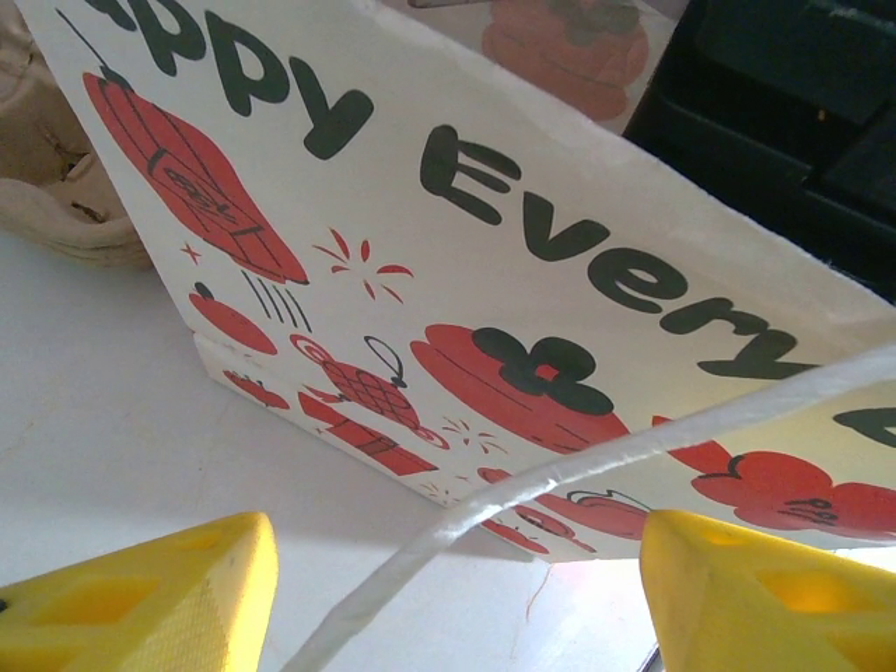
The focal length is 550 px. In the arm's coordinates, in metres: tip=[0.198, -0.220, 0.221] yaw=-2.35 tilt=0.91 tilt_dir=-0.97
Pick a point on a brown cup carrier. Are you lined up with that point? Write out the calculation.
Brown cup carrier: pixel (35, 196)
Where the gripper would land if it went straight down: (362, 575)
Offset right in the picture ≈ -0.159 m
Offset up in the picture ≈ 0.152 m
Picture right, in the arm's axes = (cos(yaw), sin(yaw)) = (cos(-2.35), sin(-2.35)) = (-0.703, -0.711)
Picture up, in the arm's axes = (-sin(yaw), cos(yaw)) = (0.711, -0.703)
Move = offset right * picture right + offset up * picture up = -0.159 * (-0.703, -0.711) + 0.152 * (0.711, -0.703) = (0.220, 0.006) m
Target = tip + move = (0.198, -0.220) + (0.220, 0.006) = (0.418, -0.214) m
Length of the move = sqrt(0.220^2 + 0.006^2) = 0.220 m
Lined up (within 0.02 m)? 0.220 >= 0.02, so no
